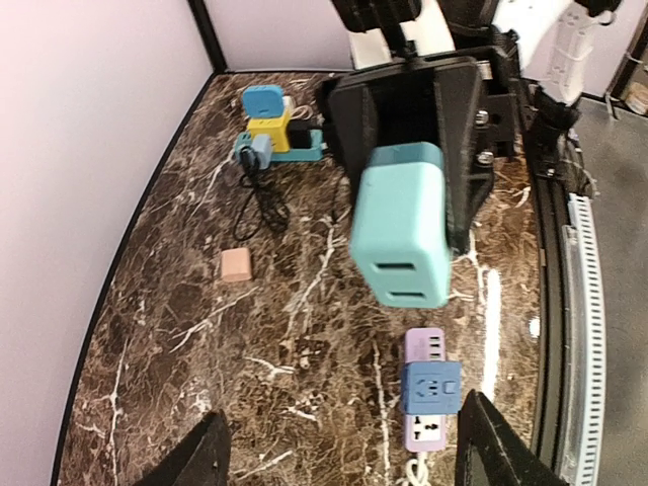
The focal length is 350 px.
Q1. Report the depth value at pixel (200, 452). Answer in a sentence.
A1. The camera is separated from pixel (200, 452) by 67 mm.

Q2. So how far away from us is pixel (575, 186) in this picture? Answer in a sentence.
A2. The scene depth at pixel (575, 186) is 516 mm.

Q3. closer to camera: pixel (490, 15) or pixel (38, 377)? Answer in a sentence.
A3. For pixel (490, 15) versus pixel (38, 377), closer to the camera is pixel (490, 15).

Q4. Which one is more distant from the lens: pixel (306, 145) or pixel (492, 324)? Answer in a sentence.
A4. Of pixel (306, 145) and pixel (492, 324), the one sitting further away is pixel (306, 145).

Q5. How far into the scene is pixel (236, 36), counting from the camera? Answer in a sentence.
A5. The camera is separated from pixel (236, 36) by 766 mm.

